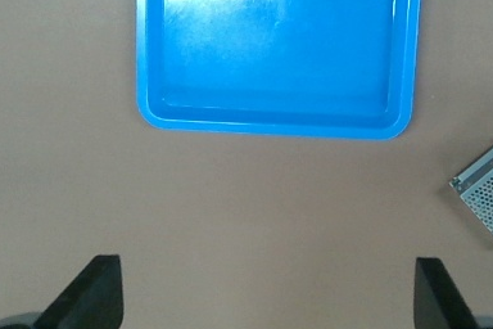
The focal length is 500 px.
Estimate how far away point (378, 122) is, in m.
0.616
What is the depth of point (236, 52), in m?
0.621
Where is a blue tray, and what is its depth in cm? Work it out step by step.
Position in the image: (276, 14)
Endpoints: (136, 15), (418, 27)
Size in the image = √((418 − 136)² + (27 − 15)²) = 282 px
Actual size ≈ 33.5 cm
Depth = focal length × actual size / size in the image = 500 × 33.5 / 282 = 59.4 cm
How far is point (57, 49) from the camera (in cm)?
62.8
